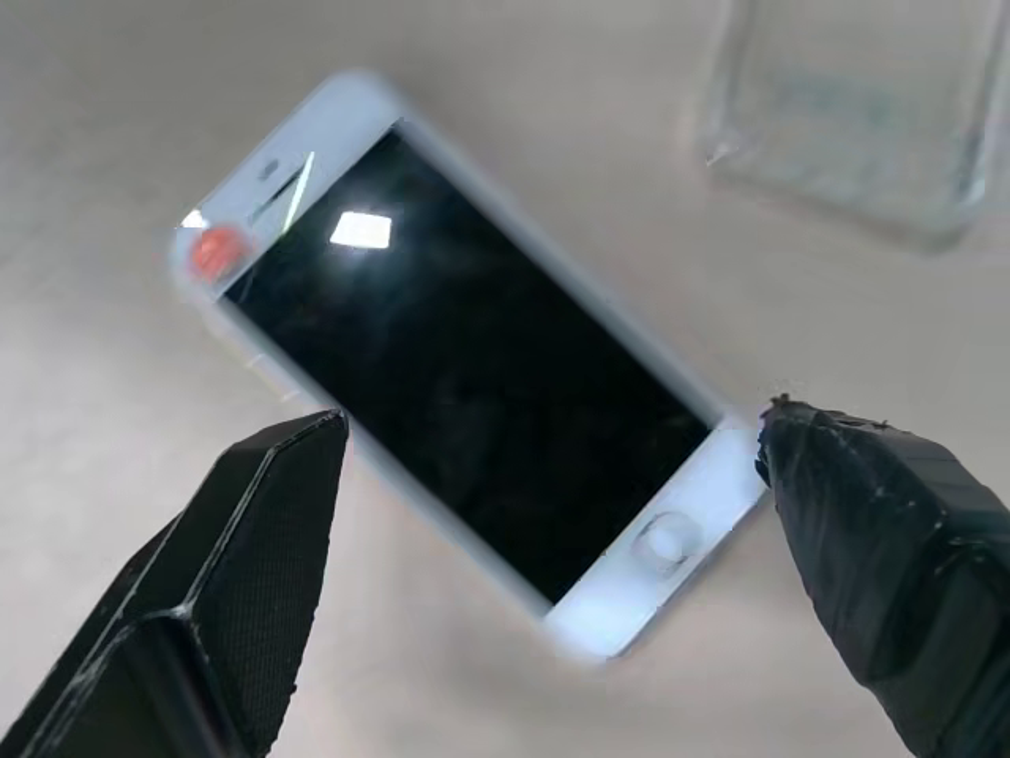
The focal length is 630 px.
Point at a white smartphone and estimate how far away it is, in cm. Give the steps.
Position in the image: (370, 275)
Endpoints: (249, 158), (690, 574)
Span in the image = sqrt((690 - 249)^2 + (574 - 158)^2) = 606 px
Physical span ≈ 11.7 cm
Depth = focal length * physical span / span in the image = 630 * 11.7 / 606 = 12.2 cm
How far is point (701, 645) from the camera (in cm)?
11.2
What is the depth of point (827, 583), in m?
0.080
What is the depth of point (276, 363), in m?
0.120
